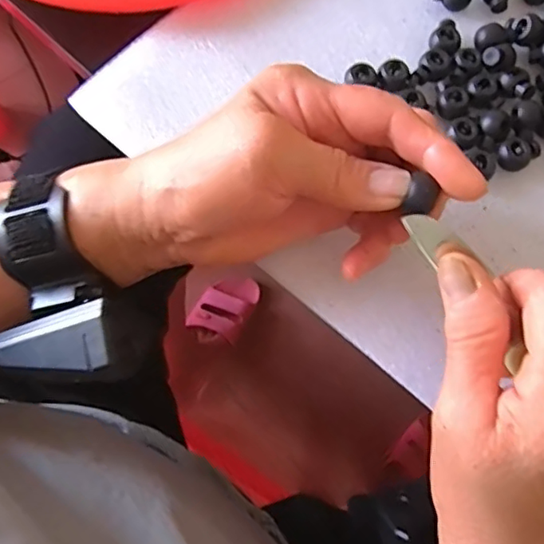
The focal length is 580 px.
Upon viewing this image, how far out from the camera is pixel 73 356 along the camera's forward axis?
0.257 m

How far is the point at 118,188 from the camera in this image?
25.5 cm

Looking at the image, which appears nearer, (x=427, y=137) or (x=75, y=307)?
(x=427, y=137)

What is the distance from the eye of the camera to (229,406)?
1.069 m

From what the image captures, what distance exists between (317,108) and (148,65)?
132mm

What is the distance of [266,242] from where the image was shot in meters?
0.270

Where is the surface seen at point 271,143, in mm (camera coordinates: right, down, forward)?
(0, -49, 221)

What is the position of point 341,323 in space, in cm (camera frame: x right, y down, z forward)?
(3.4, 2.5, 28.2)

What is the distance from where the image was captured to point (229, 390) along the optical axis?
1070 millimetres

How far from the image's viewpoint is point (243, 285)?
1037 millimetres

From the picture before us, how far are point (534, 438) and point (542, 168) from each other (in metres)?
0.172

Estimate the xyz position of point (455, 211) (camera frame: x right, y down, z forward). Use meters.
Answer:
(0.096, -0.032, 0.300)

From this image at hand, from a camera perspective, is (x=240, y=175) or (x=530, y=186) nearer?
(x=240, y=175)

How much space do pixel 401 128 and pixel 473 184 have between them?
37 mm

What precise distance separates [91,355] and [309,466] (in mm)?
847

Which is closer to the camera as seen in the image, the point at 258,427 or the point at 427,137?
the point at 427,137

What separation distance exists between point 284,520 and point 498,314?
1.149ft

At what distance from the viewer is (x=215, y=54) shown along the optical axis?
330mm

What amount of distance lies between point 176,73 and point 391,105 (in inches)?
5.58

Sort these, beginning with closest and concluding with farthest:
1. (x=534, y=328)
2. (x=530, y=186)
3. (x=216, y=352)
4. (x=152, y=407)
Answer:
(x=534, y=328)
(x=530, y=186)
(x=152, y=407)
(x=216, y=352)

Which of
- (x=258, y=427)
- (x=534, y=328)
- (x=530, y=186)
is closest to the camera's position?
(x=534, y=328)

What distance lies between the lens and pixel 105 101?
322 millimetres

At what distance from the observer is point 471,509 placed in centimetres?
21.5
